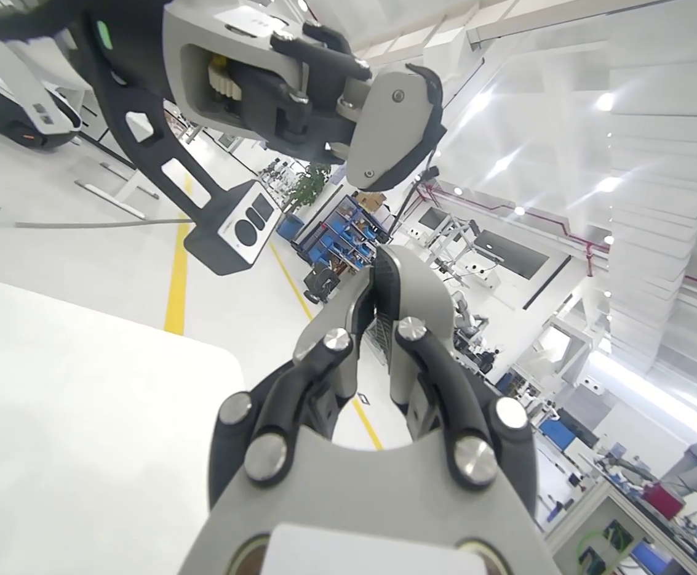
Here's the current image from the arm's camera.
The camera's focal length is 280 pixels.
What's the z-distance of the surface at <47, 137> from the camera? Reply in plain English. -> The depth of the surface at <47, 137> is 2.01 metres.
Tell me which of the surface at <153, 229> and the table at pixel <79, 421> is more distant from the lens. Reply in plain English. -> Of the pair the surface at <153, 229> and the table at pixel <79, 421>, the one farther out is the surface at <153, 229>.
How far are the table at pixel <79, 421> and the surface at <602, 292> from each other? Reply in plain English. -> distance from the table at pixel <79, 421> to the surface at <602, 292> is roughly 14.17 metres
